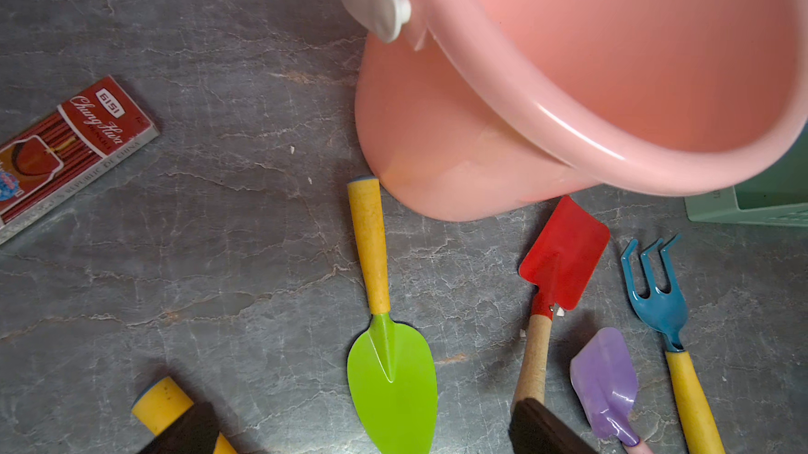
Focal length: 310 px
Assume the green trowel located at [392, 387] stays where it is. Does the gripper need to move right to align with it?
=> yes
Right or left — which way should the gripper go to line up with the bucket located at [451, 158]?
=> right
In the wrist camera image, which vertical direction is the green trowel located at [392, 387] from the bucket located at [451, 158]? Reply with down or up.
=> down
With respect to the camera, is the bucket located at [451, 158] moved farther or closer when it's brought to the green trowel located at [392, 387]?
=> farther
